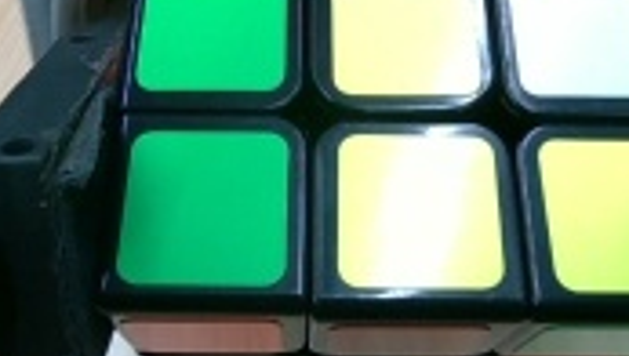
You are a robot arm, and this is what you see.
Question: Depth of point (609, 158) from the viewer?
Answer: 7.7 cm

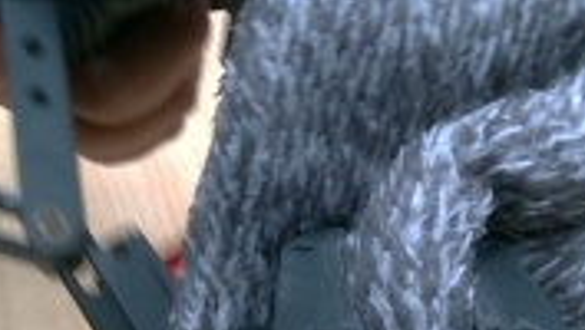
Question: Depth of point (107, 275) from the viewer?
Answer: 12.1 cm

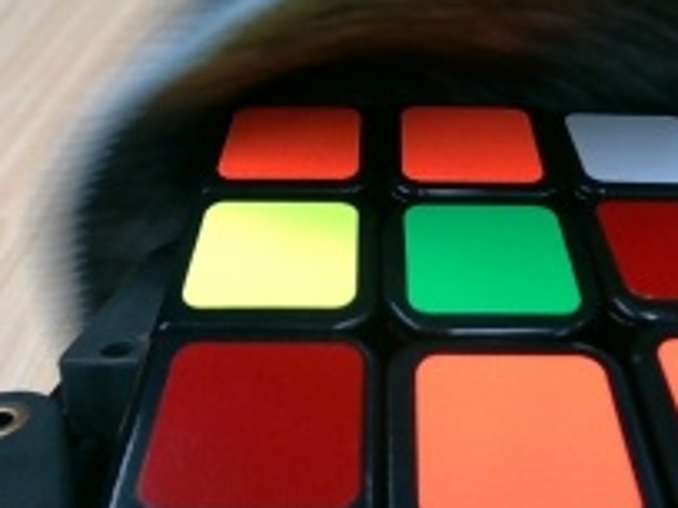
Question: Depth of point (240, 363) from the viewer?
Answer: 7.2 cm

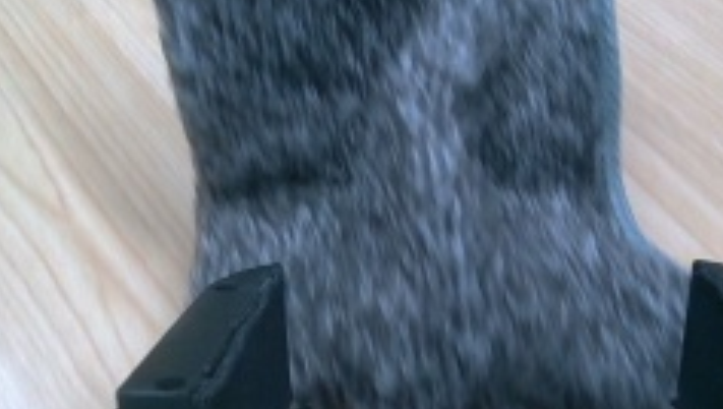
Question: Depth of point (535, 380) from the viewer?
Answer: 12.2 cm

